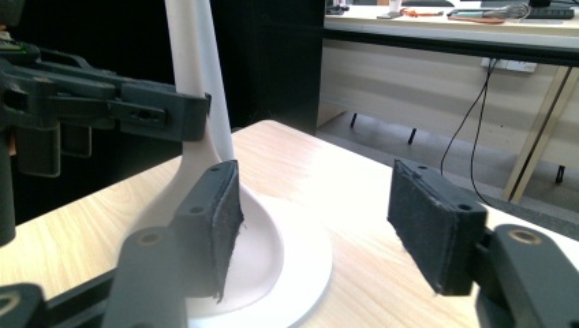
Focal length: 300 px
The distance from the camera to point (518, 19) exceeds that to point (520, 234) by 109.4 cm.
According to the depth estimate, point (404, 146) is 177.6 cm from the camera.
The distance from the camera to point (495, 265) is 6.2 cm.
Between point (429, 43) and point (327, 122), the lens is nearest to point (429, 43).
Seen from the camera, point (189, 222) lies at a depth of 6.8 cm.
